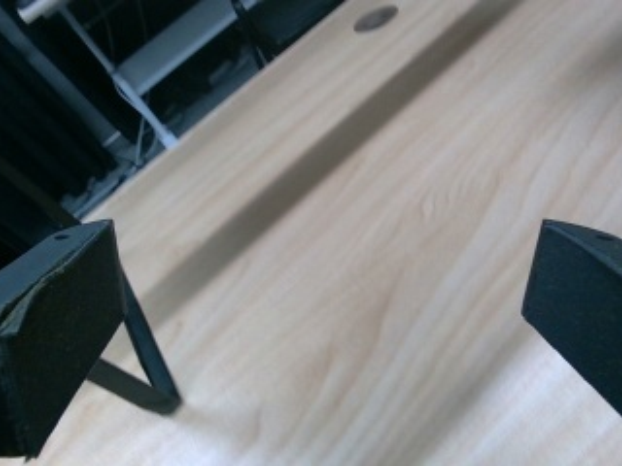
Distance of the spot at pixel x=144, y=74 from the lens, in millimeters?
1692
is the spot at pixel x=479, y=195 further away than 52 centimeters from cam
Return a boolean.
False
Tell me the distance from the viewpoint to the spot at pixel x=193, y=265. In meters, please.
0.279
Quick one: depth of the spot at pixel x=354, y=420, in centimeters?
17.3
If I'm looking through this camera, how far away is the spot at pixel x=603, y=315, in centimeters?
7.5
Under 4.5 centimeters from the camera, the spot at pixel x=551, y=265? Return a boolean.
False
